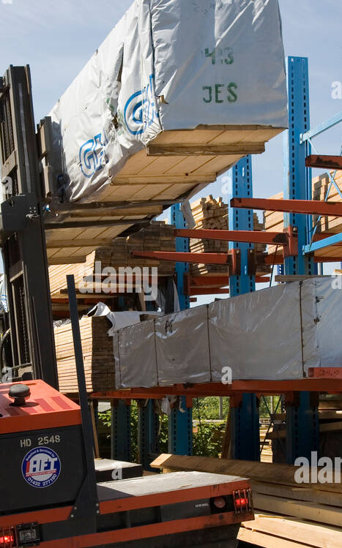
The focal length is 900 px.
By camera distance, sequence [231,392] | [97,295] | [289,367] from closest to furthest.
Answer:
1. [289,367]
2. [231,392]
3. [97,295]

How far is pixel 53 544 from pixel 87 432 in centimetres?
92

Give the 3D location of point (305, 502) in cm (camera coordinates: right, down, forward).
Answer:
(129, 220, 865)

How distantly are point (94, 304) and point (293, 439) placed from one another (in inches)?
217

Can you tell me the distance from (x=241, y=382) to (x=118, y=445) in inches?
417

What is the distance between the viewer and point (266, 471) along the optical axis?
1040 centimetres

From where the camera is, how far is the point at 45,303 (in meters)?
8.40

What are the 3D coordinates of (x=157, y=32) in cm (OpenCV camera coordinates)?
(-11, -181, 685)

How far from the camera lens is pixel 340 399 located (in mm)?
13435

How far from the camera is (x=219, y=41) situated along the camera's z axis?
689 cm

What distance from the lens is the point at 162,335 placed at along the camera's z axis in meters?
12.2

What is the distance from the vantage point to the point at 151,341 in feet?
41.0

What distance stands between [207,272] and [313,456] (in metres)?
5.26

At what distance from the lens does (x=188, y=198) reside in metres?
9.30

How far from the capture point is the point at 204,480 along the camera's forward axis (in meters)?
8.10

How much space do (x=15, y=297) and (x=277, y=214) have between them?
18.8 feet

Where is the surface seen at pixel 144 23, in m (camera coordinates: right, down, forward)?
(-0.20, -1.90, 6.94)

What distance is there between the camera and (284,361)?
27.0 ft

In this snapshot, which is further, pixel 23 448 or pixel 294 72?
pixel 294 72

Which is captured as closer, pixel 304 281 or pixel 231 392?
pixel 304 281

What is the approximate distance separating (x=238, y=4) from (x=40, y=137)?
296cm

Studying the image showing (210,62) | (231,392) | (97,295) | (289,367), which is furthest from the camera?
(97,295)
